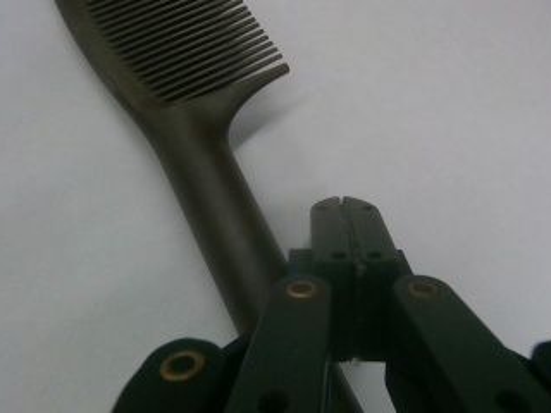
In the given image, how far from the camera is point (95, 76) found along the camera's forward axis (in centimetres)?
10.6

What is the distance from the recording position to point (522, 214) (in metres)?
0.14

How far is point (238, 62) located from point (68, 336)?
3.36 inches

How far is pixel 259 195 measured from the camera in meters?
0.12

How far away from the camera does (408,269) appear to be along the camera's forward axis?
0.08 m

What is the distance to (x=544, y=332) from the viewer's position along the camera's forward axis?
12.1 centimetres

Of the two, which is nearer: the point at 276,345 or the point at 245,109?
the point at 276,345

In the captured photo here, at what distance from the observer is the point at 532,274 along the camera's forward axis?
12.8cm

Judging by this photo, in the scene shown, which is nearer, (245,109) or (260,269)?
(260,269)

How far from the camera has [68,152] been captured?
4.39 inches

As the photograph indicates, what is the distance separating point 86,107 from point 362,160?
3.52 inches

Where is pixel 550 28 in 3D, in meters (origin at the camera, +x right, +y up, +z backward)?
(0.141, 0.092, -0.179)

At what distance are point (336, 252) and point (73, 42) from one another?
9.7 centimetres

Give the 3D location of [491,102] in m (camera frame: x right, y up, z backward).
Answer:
(0.093, 0.045, -0.153)

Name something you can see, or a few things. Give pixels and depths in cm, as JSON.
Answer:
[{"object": "white table", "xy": [500, 129], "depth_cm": 14.8}, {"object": "dark comb", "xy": [198, 155], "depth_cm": 8.9}]

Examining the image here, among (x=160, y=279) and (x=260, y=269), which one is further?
(x=160, y=279)

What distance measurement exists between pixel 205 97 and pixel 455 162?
0.10 metres

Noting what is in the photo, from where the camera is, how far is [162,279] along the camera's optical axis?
0.343 ft
